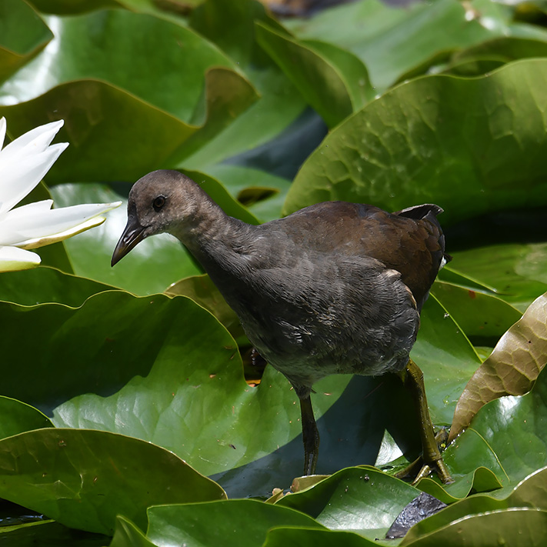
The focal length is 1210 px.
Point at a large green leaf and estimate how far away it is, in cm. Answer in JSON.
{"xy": [35, 348], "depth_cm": 66.1}
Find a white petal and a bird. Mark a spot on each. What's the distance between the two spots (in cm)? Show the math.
White petal: pixel (42, 224), depth ≈ 64.0 cm
Bird: pixel (311, 285), depth ≈ 69.1 cm
Offset across the image ≈ 15.2 cm
Depth offset = 69.1 - 64.0 = 5.1 cm
Total distance = sqrt(offset across the image^2 + depth offset^2) = sqrt(15.2^2 + 5.1^2) = 16.0 cm
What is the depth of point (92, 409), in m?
0.666
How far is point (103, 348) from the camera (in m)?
0.668
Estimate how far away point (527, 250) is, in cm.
84.0
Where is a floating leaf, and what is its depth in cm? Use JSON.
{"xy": [81, 475], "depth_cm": 57.9}
